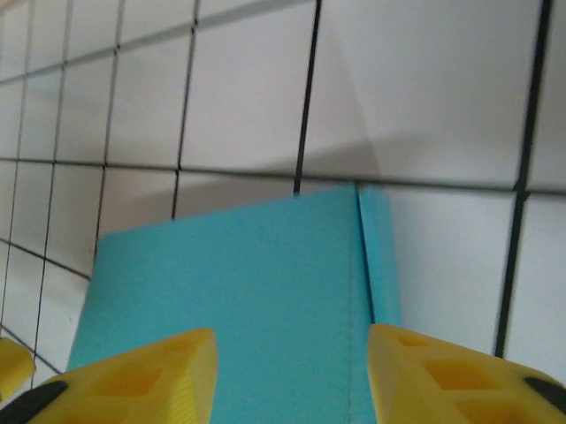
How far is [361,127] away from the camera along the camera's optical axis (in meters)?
0.167

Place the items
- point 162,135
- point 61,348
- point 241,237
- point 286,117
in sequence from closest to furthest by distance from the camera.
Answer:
point 241,237 → point 286,117 → point 162,135 → point 61,348

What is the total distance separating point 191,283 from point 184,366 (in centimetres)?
11.8

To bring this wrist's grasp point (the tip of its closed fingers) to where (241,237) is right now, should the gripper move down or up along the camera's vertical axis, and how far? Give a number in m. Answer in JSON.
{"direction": "up", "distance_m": 0.024}

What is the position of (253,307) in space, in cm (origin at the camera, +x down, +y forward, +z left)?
(4.2, 16.0, 1.3)

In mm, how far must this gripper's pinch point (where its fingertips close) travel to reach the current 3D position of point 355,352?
50

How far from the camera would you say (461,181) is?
0.142 metres

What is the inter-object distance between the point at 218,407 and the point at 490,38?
0.636ft

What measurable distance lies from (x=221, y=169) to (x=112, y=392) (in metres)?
0.166

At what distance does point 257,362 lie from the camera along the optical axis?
153mm

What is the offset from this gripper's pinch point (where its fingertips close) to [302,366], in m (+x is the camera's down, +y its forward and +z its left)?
(0.027, 0.049, -0.006)

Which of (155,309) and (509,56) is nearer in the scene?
(509,56)

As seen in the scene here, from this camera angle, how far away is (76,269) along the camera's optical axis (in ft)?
1.052

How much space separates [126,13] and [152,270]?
22.7 centimetres

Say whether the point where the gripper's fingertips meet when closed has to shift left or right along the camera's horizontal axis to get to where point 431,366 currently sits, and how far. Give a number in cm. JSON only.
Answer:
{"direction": "right", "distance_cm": 2.7}

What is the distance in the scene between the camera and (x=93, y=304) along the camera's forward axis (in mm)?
228

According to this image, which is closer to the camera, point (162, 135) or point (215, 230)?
point (215, 230)

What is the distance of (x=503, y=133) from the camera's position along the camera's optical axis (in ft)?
0.439

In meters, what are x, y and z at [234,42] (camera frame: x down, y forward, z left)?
(-0.108, 0.218, 0.030)

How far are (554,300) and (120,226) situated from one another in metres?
0.278

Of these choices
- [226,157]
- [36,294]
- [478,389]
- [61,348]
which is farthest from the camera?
[36,294]

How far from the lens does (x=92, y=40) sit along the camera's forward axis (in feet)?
1.059

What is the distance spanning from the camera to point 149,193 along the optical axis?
0.857ft

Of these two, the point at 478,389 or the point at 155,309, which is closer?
the point at 478,389

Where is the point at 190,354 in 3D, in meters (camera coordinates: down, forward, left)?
(0.030, 0.075, 0.020)

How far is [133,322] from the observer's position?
20.2cm

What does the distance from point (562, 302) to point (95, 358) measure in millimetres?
237
